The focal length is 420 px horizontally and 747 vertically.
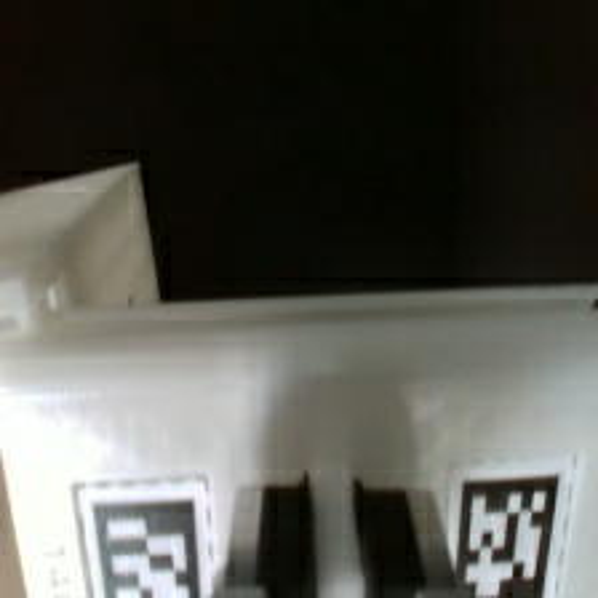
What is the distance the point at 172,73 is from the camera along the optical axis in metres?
0.123

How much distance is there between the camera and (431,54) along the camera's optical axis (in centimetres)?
12.2

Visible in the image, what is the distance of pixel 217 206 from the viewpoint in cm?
13.1

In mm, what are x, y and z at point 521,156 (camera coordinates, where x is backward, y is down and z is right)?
(-128, -23, 66)

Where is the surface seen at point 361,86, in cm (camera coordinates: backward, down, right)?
(-12.4, -3.4, 1.7)

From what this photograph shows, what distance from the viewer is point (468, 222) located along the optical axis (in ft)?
0.432

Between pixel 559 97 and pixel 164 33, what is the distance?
0.379 feet

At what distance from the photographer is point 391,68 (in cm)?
12.3

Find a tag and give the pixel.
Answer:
(148, 548)

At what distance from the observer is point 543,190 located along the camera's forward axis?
13.0 cm

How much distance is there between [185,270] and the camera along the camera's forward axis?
0.135 meters

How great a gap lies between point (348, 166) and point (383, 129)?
12 mm

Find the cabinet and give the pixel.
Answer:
[294,401]

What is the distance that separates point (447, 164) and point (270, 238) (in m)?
0.056

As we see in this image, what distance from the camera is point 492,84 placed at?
0.124m

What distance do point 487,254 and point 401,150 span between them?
0.034 m
